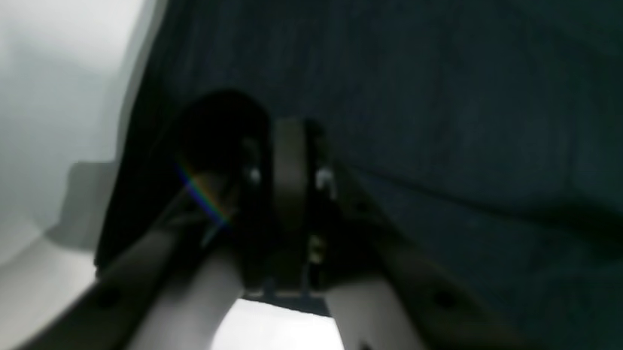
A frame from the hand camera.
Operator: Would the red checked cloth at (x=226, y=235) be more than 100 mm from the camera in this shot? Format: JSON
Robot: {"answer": null}
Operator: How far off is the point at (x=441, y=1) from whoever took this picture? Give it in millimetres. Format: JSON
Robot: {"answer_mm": 240}
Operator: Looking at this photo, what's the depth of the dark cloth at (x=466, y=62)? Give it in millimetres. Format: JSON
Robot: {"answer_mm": 243}
